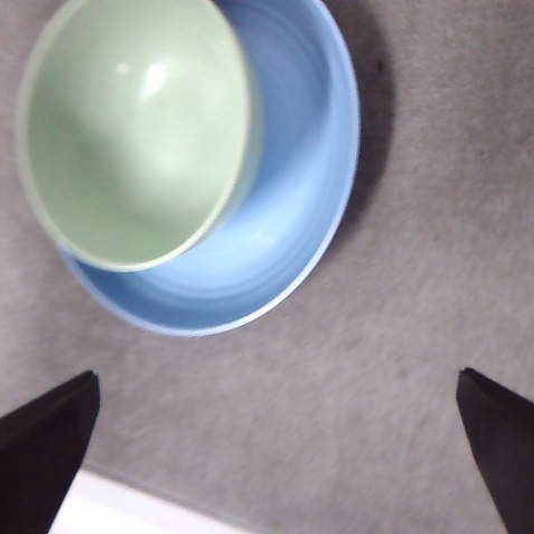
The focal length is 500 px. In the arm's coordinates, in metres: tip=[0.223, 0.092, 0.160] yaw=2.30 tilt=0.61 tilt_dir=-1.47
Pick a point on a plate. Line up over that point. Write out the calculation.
Plate: pixel (302, 144)
Where the gripper would land: (414, 322)
Error right in the image ≈ -0.056 m
Error up in the image ≈ 0.089 m
Image right, in the arm's axes = (cos(yaw), sin(yaw)) = (cos(2.30), sin(2.30)) = (-0.666, 0.746)
Image up, in the arm's axes = (-sin(yaw), cos(yaw)) = (-0.746, -0.666)
Move = error right × image right + error up × image up = -0.056 × (-0.666, 0.746) + 0.089 × (-0.746, -0.666) = (-0.029, -0.101) m
New position = tip + move = (0.223, 0.092) + (-0.029, -0.101) = (0.194, -0.009) m
Distance to move = √((-0.029)² + (-0.101)²) = 0.105 m
Already lined up (within 0.02 m)? 0.105 ≥ 0.02, so no
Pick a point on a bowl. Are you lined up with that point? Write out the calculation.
Bowl: pixel (135, 128)
Where the gripper would land: (414, 322)
Error right in the image ≈ -0.163 m
Error up in the image ≈ 0.106 m
Image right, in the arm's axes = (cos(yaw), sin(yaw)) = (cos(2.30), sin(2.30)) = (-0.666, 0.746)
Image up, in the arm's axes = (-sin(yaw), cos(yaw)) = (-0.746, -0.666)
Move = error right × image right + error up × image up = -0.163 × (-0.666, 0.746) + 0.106 × (-0.746, -0.666) = (0.029, -0.192) m
New position = tip + move = (0.223, 0.092) + (0.029, -0.192) = (0.252, -0.100) m
Distance to move = √(0.029² + (-0.192)²) = 0.194 m
Lined up (within 0.02 m)? 0.194 ≥ 0.02, so no
